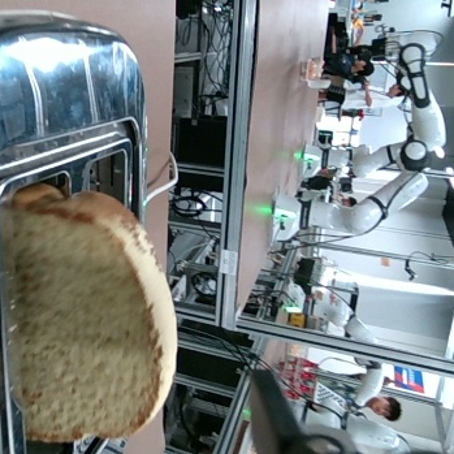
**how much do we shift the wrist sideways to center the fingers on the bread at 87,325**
left: 1.3 cm

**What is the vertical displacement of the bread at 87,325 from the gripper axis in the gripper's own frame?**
up: 1.2 cm

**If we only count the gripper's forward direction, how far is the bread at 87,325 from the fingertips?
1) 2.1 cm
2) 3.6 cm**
1)

